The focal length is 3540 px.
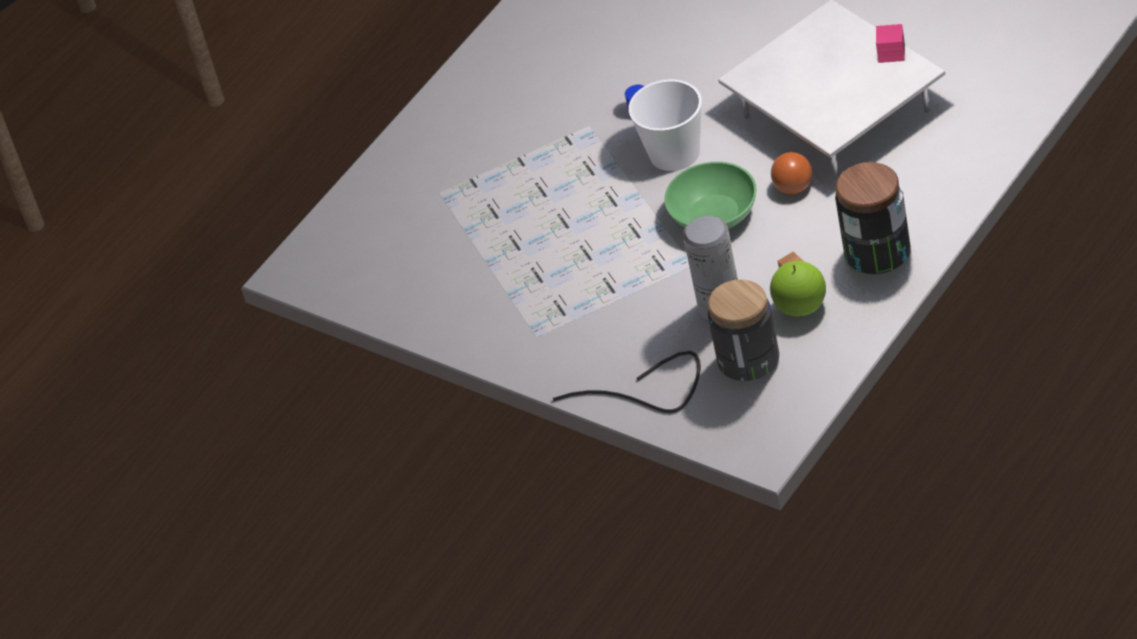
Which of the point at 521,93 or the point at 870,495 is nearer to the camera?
the point at 521,93

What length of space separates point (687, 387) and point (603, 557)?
3.376 feet

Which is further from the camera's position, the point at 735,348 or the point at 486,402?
the point at 486,402

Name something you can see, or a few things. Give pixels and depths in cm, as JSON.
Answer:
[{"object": "jar", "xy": [743, 330], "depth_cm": 404.2}]

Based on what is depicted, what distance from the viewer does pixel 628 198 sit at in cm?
435.0

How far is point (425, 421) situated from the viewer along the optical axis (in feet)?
17.562

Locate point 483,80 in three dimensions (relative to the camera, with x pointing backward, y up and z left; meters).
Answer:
(-4.546, 0.308, 0.109)

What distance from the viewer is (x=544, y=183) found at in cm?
439.4

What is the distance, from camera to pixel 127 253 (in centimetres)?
572.1

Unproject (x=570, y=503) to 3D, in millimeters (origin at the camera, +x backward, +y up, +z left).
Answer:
(-5189, -270, -3)

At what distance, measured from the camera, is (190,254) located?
5695 mm

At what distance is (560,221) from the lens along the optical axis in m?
4.343

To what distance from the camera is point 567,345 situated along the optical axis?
4.195 meters

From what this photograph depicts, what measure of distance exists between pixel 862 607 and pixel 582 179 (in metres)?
0.907

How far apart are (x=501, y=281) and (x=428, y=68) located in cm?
167.1

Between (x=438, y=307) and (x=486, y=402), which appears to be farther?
(x=486, y=402)

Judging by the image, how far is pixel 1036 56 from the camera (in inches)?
173.33

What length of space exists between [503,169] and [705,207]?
0.278m
